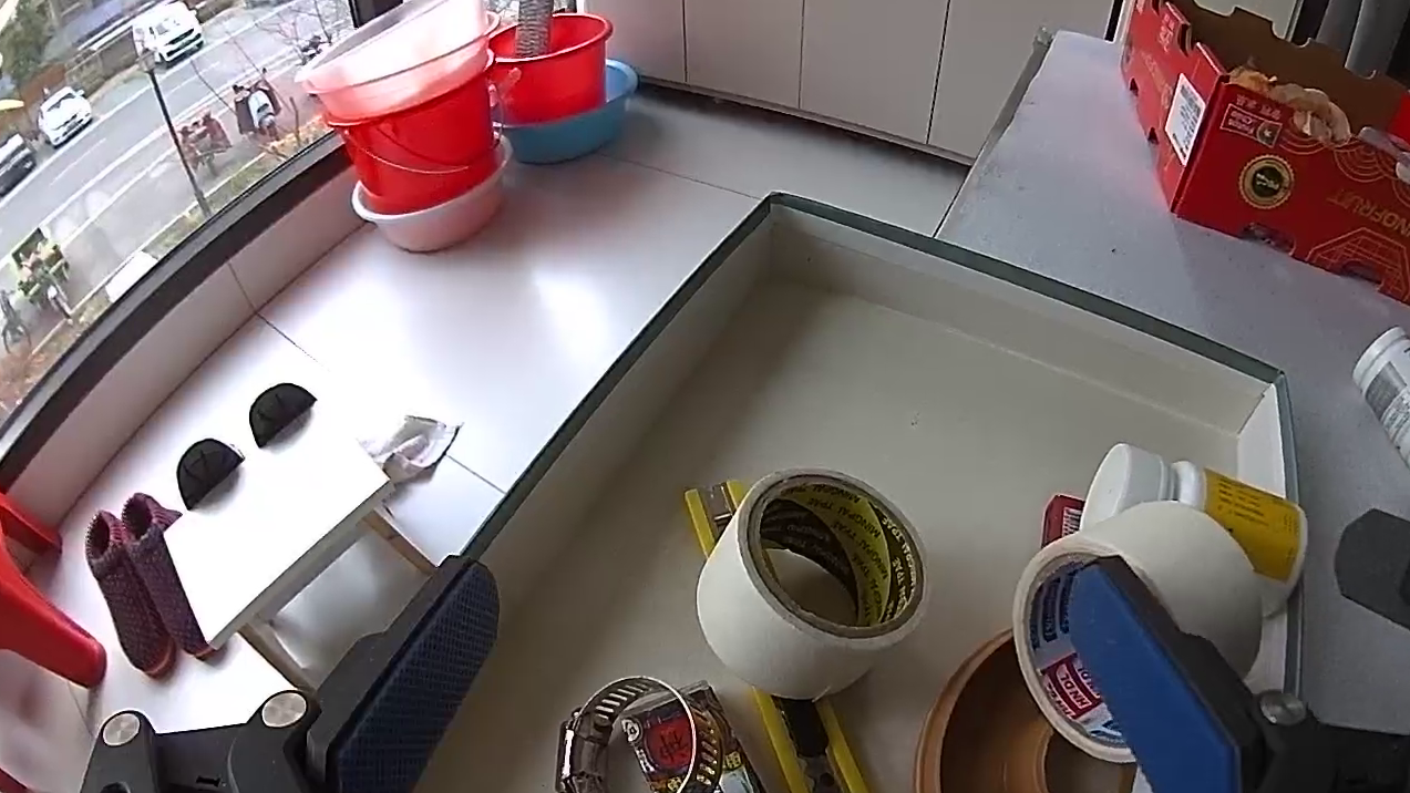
- In standard image pixel coordinates, would the check x(the white bottle located at (1269, 524)) > x(the tape roll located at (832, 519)) pass? Return JSON.
- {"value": "yes"}
- Reading the objects left to right like words in a sentence, does the white bottle located at (1269, 524) come after or before the tape roll? Return JSON.
- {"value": "after"}
- Would swinging the camera right bring the red box located at (1355, 209) closer to the middle of the image? Return JSON.
- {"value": "yes"}
